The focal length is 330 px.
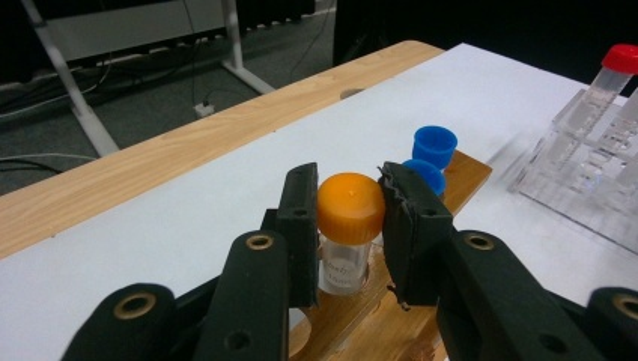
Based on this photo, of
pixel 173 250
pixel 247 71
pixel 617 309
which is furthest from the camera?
pixel 247 71

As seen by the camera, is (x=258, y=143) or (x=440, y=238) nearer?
(x=440, y=238)

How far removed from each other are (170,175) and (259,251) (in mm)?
273

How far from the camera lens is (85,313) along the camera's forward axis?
192 mm

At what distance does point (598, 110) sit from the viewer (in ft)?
0.725

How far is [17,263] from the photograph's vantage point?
0.700ft

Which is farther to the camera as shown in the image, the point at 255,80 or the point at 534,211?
the point at 255,80

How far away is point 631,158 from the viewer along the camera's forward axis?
21.7 cm

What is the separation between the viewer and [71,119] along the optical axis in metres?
1.386

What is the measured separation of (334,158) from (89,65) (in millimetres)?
1873

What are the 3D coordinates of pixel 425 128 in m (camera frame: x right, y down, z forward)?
(0.044, -0.021, 0.133)

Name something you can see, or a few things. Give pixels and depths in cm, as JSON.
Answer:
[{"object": "orange-capped tube", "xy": [349, 218], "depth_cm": 8.5}]

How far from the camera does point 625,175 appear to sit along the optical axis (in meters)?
0.225

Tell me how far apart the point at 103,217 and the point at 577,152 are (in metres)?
0.356

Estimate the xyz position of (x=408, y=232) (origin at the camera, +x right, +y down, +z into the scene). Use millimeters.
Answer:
(21, 12, 75)

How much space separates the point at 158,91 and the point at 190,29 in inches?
13.05

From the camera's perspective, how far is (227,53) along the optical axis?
6.297ft

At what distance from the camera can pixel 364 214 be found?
87mm
